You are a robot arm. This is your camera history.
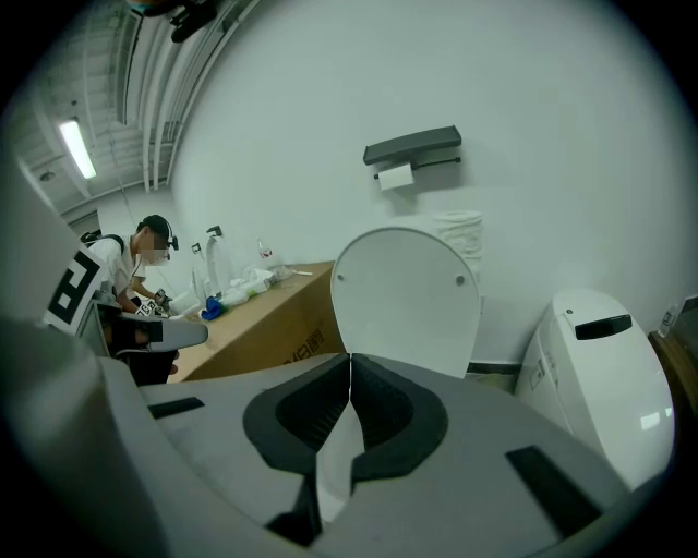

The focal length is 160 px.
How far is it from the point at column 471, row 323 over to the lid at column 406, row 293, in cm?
15.1 cm
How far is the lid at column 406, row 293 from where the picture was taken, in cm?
34.5 cm
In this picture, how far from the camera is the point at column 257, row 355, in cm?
43.2 cm
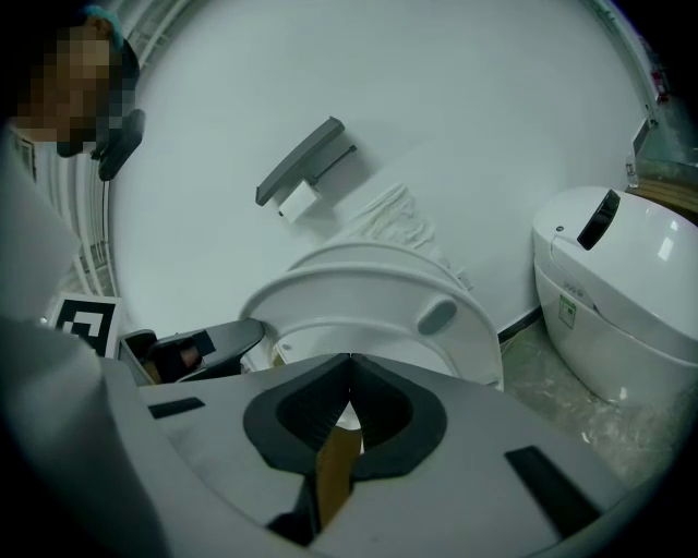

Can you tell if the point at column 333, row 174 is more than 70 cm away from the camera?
No
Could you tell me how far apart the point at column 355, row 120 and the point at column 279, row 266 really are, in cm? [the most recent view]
50.9 cm
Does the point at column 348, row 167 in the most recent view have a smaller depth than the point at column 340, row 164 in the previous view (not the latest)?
Yes
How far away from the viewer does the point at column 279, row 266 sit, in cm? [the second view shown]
55.6 cm
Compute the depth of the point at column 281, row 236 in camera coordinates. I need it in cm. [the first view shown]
91.3 cm
